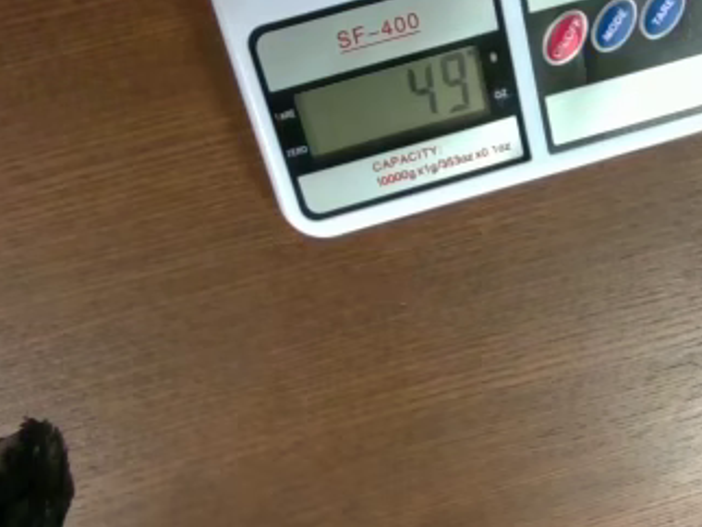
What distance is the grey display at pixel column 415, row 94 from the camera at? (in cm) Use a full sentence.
From the lens, the grey display at pixel column 415, row 94 is about 19.6cm away.
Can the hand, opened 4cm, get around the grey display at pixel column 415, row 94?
yes
